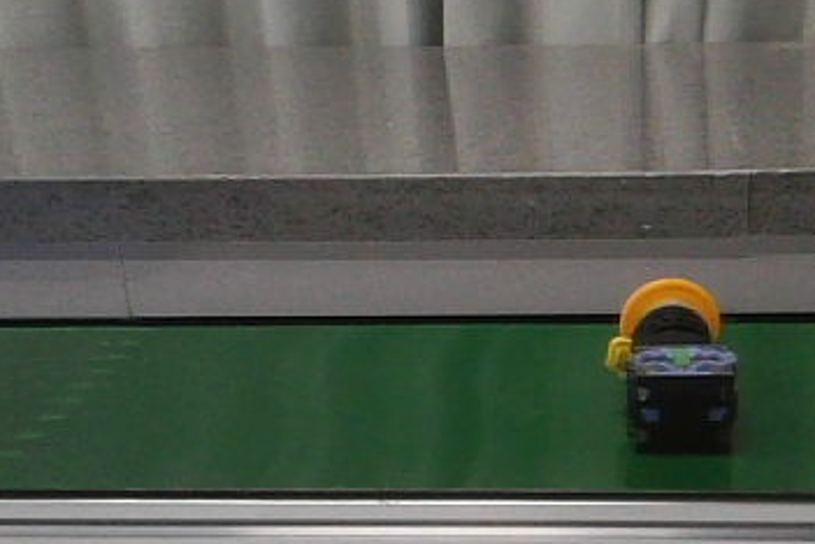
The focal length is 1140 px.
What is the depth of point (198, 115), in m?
1.291
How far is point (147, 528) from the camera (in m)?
0.370
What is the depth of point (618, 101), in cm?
123.7
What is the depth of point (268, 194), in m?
0.655
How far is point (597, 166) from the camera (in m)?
0.647
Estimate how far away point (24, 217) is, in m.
0.669
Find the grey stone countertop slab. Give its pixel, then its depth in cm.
(66, 145), 131.5 cm
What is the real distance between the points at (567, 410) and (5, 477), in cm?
18.8
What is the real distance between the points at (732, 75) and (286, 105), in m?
0.492
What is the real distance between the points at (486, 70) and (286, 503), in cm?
97.5
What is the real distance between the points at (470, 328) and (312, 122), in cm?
88.9
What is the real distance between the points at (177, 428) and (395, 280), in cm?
30.6
